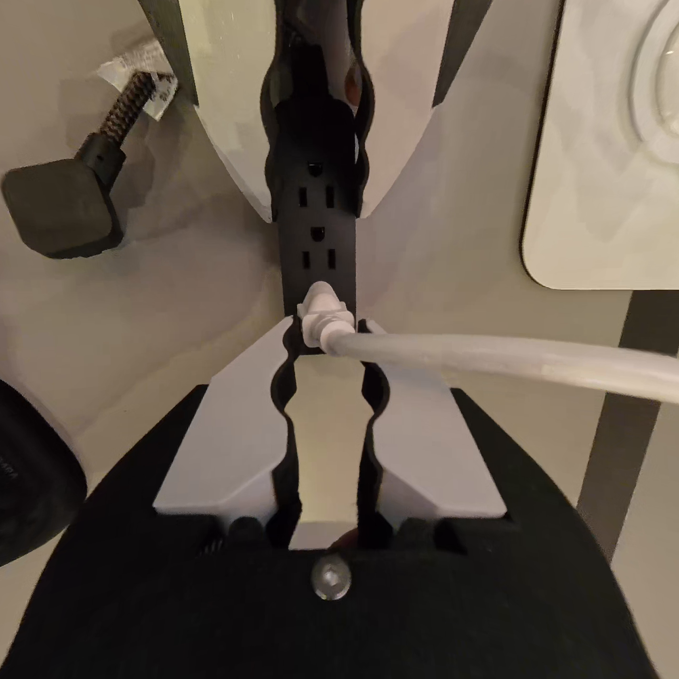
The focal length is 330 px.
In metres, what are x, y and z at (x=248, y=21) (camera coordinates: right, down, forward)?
(-0.026, -0.089, 0.095)

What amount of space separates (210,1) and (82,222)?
0.092 meters

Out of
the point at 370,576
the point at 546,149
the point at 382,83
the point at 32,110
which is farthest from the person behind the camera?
the point at 546,149

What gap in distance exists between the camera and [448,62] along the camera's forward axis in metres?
0.109

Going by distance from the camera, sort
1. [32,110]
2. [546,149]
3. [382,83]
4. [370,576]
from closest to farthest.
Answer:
[370,576]
[382,83]
[32,110]
[546,149]

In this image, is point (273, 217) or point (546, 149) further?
point (546, 149)

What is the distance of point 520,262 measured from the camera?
20.6cm

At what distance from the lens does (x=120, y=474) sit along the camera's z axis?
0.066 m

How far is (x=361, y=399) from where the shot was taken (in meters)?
0.215

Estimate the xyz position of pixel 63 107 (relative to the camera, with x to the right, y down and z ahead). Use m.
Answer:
(-0.132, -0.110, 0.156)

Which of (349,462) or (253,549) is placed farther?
(349,462)

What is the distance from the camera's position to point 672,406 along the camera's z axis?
0.815 feet

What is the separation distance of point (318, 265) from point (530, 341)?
0.378ft

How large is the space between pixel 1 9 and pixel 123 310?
0.445ft

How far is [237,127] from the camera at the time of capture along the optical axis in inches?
4.66

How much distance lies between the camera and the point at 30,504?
0.182 meters

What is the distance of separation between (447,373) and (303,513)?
143 mm

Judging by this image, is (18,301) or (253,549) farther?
(18,301)

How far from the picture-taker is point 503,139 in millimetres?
187

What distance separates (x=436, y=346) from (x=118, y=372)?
0.627ft

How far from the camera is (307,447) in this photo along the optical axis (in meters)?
0.218

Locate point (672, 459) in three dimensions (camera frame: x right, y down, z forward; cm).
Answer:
(26.2, 9.6, 26.2)

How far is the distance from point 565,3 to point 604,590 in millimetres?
247
